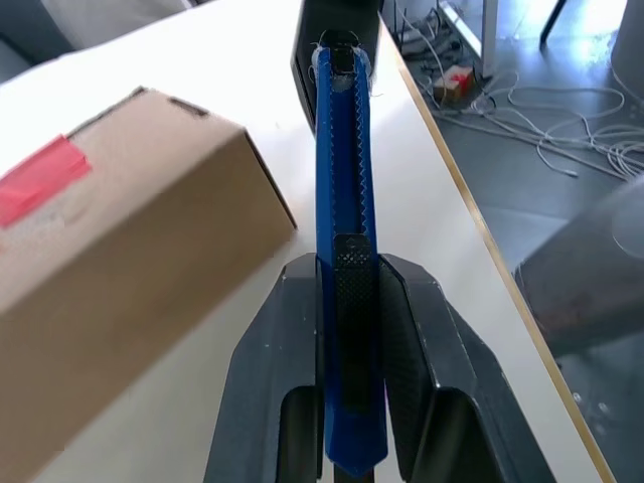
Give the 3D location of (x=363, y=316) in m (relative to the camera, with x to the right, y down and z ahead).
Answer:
(0.010, 0.016, 0.084)

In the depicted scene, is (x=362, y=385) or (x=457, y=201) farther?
(x=457, y=201)

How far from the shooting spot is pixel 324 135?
10.8cm

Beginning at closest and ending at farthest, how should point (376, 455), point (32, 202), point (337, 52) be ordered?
point (376, 455) → point (337, 52) → point (32, 202)

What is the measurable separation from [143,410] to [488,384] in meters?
0.149

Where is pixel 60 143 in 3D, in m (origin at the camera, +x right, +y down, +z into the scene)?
(-0.125, -0.048, 0.194)

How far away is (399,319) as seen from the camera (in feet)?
0.233

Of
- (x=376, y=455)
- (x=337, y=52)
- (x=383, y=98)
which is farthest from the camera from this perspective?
(x=383, y=98)

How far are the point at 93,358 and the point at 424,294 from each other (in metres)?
0.129

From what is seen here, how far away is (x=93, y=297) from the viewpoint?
0.452ft

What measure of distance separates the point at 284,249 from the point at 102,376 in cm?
9.0

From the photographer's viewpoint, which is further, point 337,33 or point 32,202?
point 32,202

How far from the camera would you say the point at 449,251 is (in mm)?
170

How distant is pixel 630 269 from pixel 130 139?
317 millimetres

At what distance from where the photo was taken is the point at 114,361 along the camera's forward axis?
151 millimetres

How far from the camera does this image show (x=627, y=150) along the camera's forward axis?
43.89 inches

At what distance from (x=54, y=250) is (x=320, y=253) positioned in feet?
0.330

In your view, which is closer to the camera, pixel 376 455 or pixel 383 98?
pixel 376 455

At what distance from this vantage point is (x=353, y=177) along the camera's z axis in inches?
4.09

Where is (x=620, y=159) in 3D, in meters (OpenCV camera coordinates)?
(0.853, -0.233, 1.106)

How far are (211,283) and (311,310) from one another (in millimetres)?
106

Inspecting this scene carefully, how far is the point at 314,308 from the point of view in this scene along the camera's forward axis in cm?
6.9

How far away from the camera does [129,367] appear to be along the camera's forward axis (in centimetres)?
15.7
